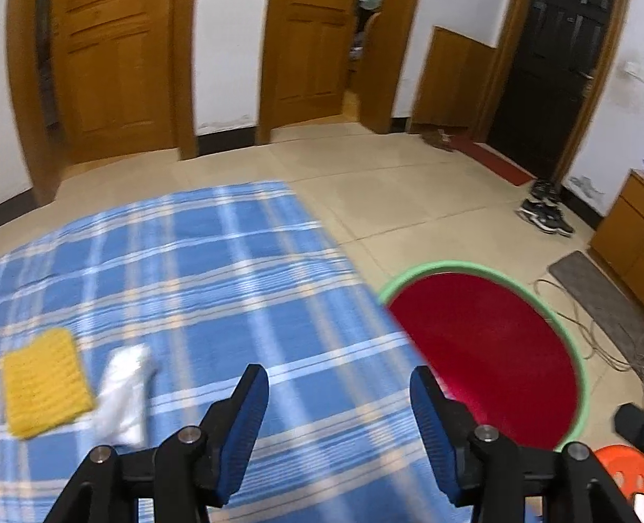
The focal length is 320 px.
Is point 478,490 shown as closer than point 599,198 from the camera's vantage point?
Yes

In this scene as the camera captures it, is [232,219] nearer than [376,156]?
Yes

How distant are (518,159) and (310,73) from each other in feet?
5.900

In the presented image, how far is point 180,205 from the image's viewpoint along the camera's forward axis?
33.4 centimetres

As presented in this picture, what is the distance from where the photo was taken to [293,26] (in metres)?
1.612

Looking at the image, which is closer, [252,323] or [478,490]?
[478,490]

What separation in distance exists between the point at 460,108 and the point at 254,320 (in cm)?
269.4

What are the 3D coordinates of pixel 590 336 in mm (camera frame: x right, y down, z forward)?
(1096, 282, 959)

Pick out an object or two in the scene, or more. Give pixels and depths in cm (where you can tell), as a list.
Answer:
- blue checked cloth (200, 278): 26.7 cm
- yellow knitted cloth (45, 380)
- red basin (490, 356): 38.0 cm
- crumpled white wrapper (124, 392): 16.1 cm

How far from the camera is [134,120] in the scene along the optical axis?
154.0cm

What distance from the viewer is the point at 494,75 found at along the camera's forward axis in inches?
81.51

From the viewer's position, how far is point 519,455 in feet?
0.187

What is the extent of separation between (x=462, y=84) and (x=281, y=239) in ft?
8.311

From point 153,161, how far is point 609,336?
246.4cm

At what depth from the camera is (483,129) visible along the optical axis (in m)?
2.433

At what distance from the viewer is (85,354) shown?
0.647ft

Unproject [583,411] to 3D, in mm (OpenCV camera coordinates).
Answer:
(234, 131, 196)

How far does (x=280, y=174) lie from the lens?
155.6 centimetres
